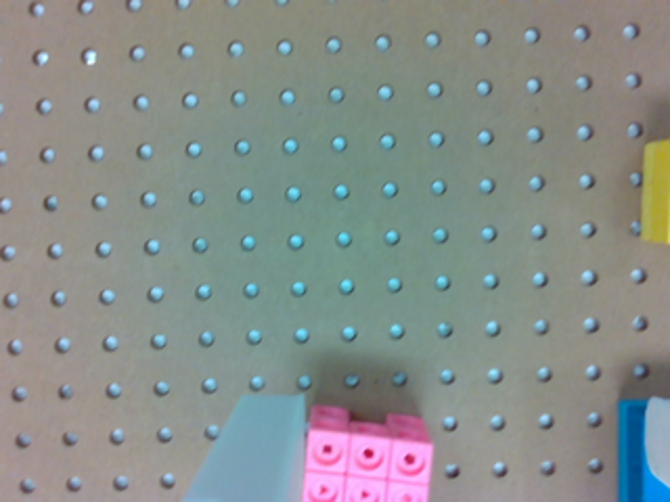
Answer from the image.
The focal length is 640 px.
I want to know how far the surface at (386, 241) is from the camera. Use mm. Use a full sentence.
The surface at (386, 241) sits 338 mm from the camera.
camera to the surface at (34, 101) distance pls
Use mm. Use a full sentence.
From where the picture was taken, the surface at (34, 101) is about 335 mm away.
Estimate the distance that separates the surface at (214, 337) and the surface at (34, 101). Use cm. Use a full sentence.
A straight line from the surface at (214, 337) to the surface at (34, 101) would be 15.4 cm long.
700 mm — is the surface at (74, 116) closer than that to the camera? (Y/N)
Y
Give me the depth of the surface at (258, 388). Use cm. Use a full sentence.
In this image, the depth of the surface at (258, 388) is roughly 34.3 cm.
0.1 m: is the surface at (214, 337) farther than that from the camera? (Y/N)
Y
